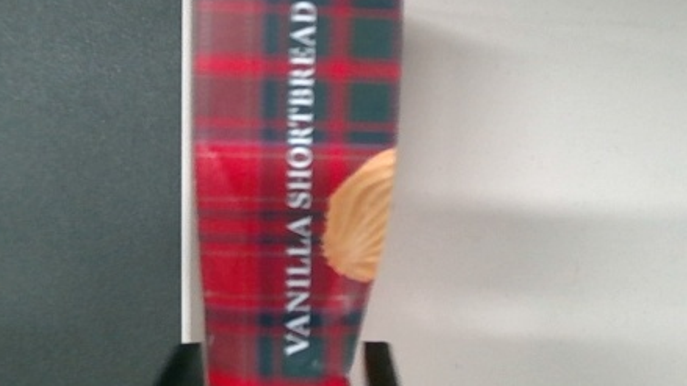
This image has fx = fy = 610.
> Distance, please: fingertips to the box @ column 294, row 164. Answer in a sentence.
Measured at the fingertips, my distance to the box @ column 294, row 164 is 68 mm.
